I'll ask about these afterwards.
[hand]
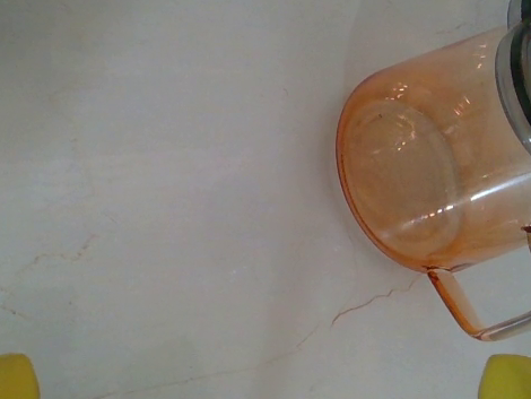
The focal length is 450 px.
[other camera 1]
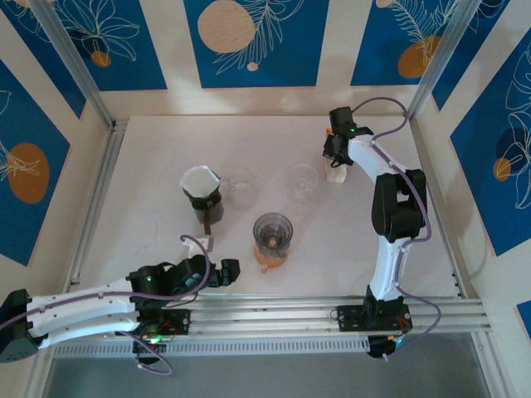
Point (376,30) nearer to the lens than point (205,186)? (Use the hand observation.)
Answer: no
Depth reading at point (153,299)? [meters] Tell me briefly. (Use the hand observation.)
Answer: 0.158m.
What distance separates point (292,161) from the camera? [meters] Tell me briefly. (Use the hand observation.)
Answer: About 0.202m.
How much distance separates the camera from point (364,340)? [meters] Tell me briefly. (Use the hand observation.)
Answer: 0.197m, roughly.
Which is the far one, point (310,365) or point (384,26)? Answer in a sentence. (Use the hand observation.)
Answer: Point (384,26), it's more distant.
